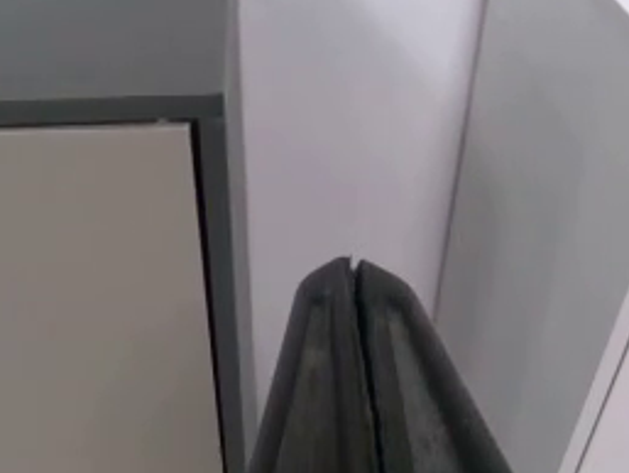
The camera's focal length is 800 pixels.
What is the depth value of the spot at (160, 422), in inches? I'd say 13.0 in.
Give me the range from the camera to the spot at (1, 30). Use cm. The depth is 28.7 cm.
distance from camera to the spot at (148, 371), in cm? Depth: 30.9 cm.
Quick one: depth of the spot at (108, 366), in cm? Roughly 30.7 cm.
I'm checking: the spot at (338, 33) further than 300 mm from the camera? yes
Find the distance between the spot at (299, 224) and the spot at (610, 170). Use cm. Just about 25.9 cm.
